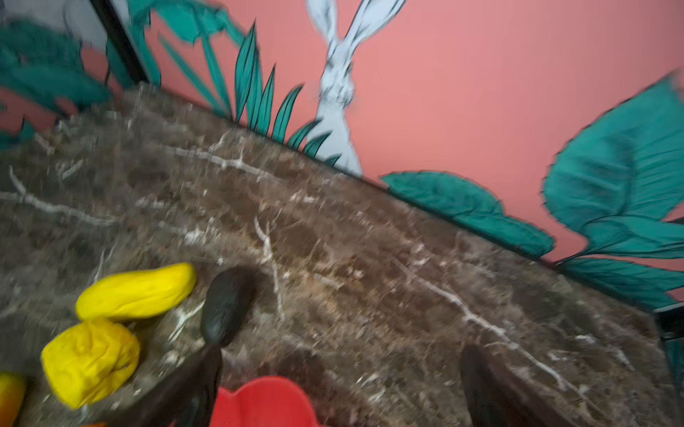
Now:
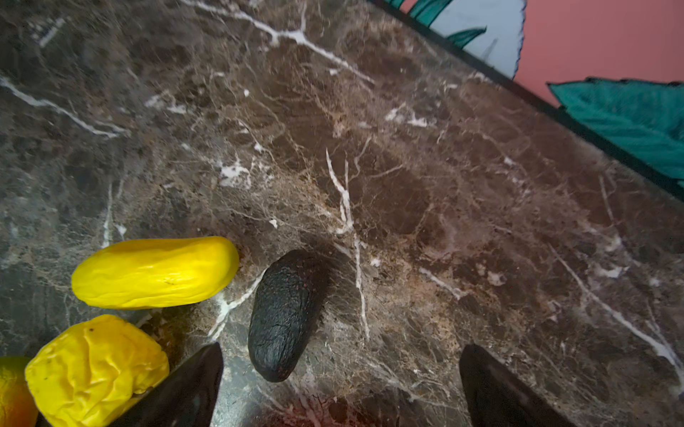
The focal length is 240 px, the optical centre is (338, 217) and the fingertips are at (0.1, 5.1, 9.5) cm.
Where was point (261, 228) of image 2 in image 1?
[212, 265]
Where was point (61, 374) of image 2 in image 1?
[72, 344]
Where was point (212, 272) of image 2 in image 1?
[178, 279]
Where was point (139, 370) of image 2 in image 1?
[125, 342]
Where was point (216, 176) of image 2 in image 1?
[182, 238]
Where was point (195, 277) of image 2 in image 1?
[168, 282]
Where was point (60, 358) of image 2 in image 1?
[72, 335]
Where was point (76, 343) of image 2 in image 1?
[84, 327]
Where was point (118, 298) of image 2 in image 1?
[112, 304]
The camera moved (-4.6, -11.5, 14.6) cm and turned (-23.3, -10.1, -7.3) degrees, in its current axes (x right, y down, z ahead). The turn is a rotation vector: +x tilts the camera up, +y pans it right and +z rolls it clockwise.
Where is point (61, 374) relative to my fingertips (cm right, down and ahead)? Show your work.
In image 1: (72, 344)
Lens distortion: small
Corrected for the turn = (72, 344) rotated by (23.3, 10.1, 7.3) degrees = (163, 203)
Parallax in y = 203 - 374 = -171 px
Pixels from centre = 203 - 217 = -14 px
Depth = (focal length * move down - pixels from centre * move ahead) / parallax = (240 * (-11.5) - (-14) * 14.6) / (-171) = (-2760 - (-204.4)) / (-171) = -2555.6 / (-171) = 14.9 cm
Right of the camera ~ -17.3 cm
Down from the camera ~ 9.1 cm
From the fingertips = (right, down, depth) - fingertips = (-17.3, 9.1, 14.9) - (0.1, 5.1, 9.5) = (-17.4, 4.0, 5.4) cm
Is that point where the fingertips would close? no
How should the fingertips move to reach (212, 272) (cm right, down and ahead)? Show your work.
In image 1: (178, 279)
Lens distortion: small
Corrected for the turn = (178, 279) rotated by (23.3, 10.1, 7.3) degrees = (234, 162)
Parallax in y = 162 - 272 = -110 px
Pixels from centre = 162 - 217 = -55 px
Depth = (focal length * move down - pixels from centre * move ahead) / parallax = (240 * (-11.5) - (-55) * 14.6) / (-110) = (-2760 - (-803)) / (-110) = -1957 / (-110) = 17.8 cm
Right of the camera ~ -9.4 cm
Down from the camera ~ 3.8 cm
From the fingertips = (right, down, depth) - fingertips = (-9.4, 3.8, 17.8) - (0.1, 5.1, 9.5) = (-9.5, -1.3, 8.3) cm
Is that point where the fingertips would close? no
